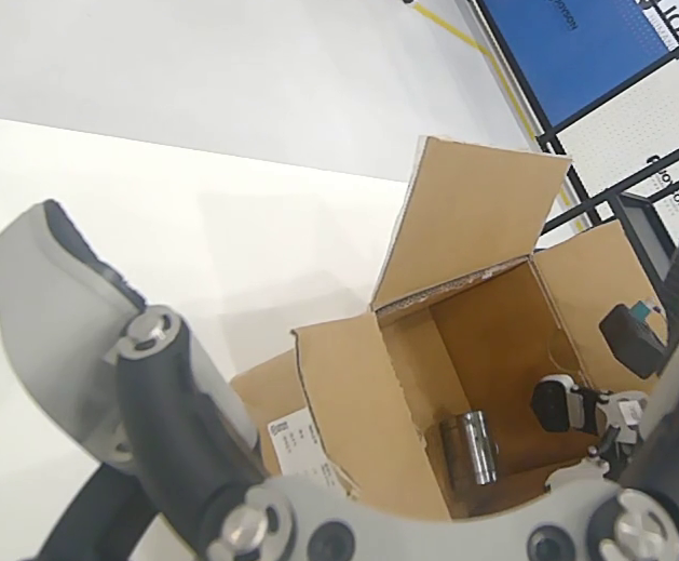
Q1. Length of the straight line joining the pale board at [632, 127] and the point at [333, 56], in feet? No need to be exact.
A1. Looks like 7 feet.

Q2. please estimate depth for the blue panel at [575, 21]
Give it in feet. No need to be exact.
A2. Somewhere near 10 feet.

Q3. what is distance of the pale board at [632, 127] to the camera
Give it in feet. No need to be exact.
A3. The pale board at [632, 127] sits about 9 feet away.

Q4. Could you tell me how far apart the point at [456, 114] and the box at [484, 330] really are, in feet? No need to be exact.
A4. Just about 7 feet.

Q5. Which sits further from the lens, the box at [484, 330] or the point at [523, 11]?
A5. The farther one is the point at [523, 11].

